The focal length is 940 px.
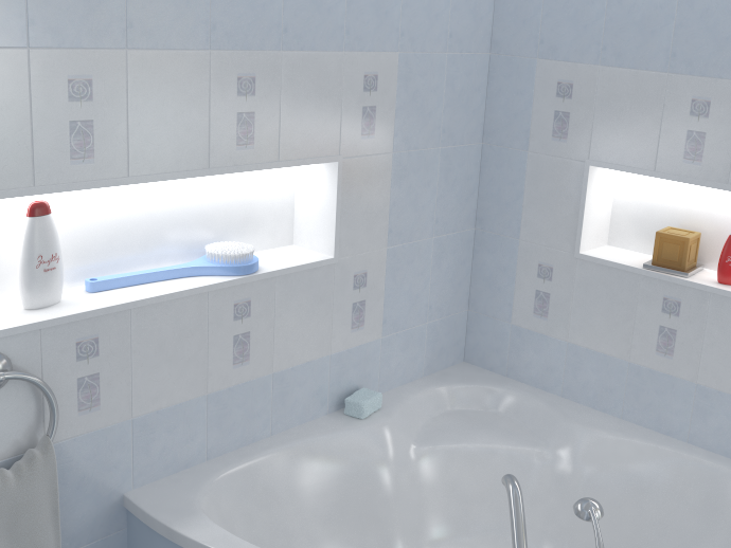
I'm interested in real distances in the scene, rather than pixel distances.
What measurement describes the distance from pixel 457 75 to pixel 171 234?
1.18 meters

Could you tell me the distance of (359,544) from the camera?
3091 mm

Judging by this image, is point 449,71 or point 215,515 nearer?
point 215,515

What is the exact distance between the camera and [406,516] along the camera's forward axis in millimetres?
3158

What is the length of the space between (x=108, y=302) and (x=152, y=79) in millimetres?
595

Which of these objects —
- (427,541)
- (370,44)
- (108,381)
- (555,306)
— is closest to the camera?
(108,381)

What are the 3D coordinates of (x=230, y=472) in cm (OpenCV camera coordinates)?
(-40, 59, 286)

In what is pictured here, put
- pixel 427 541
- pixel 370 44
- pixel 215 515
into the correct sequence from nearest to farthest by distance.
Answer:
pixel 215 515 < pixel 370 44 < pixel 427 541

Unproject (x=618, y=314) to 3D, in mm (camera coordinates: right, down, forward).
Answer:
(885, 143, 3241)

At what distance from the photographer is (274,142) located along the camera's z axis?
2.78 meters

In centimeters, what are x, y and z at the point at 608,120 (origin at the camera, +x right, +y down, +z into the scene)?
(83, -52, 314)

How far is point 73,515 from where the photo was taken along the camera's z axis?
2586 mm

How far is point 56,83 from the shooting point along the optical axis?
226cm

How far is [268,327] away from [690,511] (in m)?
1.50

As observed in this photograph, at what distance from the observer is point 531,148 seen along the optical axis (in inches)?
133

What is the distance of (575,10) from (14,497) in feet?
7.48

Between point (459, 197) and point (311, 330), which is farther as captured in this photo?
point (459, 197)

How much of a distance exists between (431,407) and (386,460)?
0.40 m

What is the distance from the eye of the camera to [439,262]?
3.50m

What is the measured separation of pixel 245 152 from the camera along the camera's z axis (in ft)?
8.91

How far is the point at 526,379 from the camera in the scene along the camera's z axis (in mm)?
3571

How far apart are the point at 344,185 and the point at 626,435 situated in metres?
1.29

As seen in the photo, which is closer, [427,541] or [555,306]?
[427,541]
